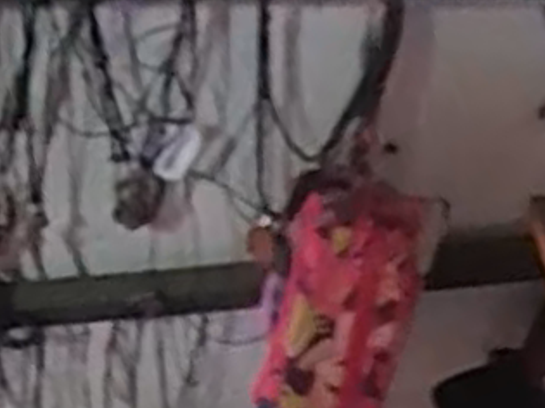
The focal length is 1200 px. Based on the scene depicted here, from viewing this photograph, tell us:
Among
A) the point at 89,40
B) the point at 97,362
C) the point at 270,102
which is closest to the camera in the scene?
the point at 89,40

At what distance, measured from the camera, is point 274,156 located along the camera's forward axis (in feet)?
3.086

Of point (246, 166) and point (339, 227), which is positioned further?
point (246, 166)

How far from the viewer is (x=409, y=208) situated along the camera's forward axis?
0.887 meters

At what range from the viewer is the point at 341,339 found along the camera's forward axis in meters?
0.911

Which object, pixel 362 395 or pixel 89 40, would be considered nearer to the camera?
pixel 89 40

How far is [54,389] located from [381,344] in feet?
1.070

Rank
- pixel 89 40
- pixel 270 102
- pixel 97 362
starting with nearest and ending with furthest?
1. pixel 89 40
2. pixel 270 102
3. pixel 97 362

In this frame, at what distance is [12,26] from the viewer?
2.771 feet

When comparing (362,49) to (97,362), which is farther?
(97,362)

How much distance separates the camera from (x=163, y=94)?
859 millimetres

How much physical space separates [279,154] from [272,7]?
13.0cm

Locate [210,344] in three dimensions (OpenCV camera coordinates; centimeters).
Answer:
(-5.2, 11.7, 99.3)

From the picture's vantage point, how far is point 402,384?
110.9cm

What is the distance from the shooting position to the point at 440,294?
1032 millimetres

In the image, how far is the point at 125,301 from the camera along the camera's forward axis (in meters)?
0.940

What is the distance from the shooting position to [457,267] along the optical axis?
1.032m

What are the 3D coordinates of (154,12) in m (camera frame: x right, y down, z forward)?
(-0.082, -0.133, 0.845)

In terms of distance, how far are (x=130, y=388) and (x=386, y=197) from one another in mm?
349

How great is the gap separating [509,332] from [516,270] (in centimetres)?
7.2

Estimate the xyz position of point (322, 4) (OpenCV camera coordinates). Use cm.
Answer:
(3.5, -13.9, 85.9)

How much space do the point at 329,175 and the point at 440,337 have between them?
0.258m

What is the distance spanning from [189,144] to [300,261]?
118 mm
